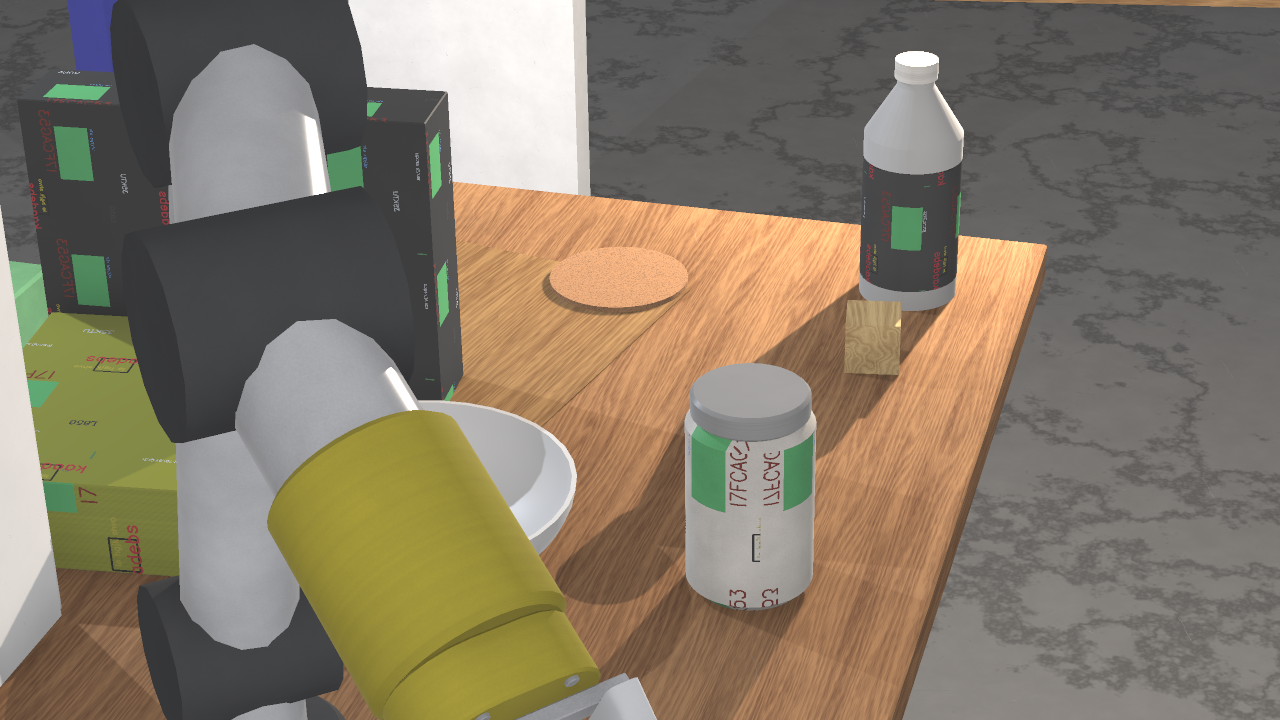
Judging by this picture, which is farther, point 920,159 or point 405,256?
point 920,159

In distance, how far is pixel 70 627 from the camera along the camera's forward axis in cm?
136.9

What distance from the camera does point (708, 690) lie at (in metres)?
1.307

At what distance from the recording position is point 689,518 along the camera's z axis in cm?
136.7

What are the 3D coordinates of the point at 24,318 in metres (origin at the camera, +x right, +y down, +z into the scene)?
(-0.765, -0.052, 2.986)

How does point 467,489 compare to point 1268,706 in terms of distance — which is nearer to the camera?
point 467,489

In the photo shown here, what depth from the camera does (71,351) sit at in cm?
153.8

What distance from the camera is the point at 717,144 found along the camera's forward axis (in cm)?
393.7

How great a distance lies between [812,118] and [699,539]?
272.8 centimetres

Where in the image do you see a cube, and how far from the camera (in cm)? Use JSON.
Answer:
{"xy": [872, 337], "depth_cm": 161.1}

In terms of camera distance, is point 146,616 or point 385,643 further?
point 146,616

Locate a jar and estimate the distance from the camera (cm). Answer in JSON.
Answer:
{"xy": [750, 486], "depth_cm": 132.9}

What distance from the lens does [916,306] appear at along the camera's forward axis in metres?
1.704

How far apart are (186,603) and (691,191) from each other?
8.754 feet

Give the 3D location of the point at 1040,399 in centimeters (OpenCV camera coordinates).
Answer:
(52.7, 5.2, 316.2)

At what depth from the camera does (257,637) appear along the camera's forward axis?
115.0 cm

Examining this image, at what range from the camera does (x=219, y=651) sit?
1148 millimetres

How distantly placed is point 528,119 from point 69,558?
1.721m

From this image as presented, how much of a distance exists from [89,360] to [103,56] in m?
2.266
